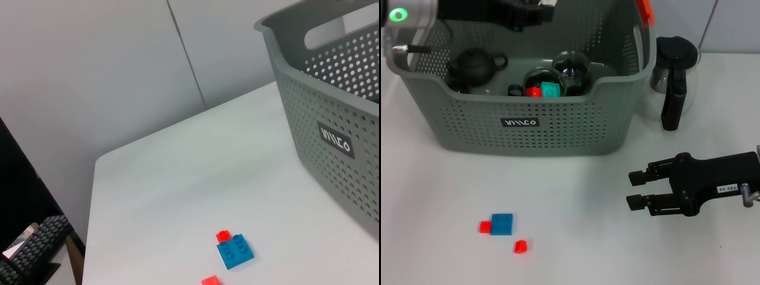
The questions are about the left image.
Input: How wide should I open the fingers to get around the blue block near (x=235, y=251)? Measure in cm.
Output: 3.0
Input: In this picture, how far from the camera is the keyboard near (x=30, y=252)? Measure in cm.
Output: 90.4
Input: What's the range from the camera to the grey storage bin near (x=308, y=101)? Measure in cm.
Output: 35.9
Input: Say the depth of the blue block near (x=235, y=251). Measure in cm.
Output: 39.3
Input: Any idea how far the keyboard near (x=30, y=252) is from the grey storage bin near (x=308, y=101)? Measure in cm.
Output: 81.7
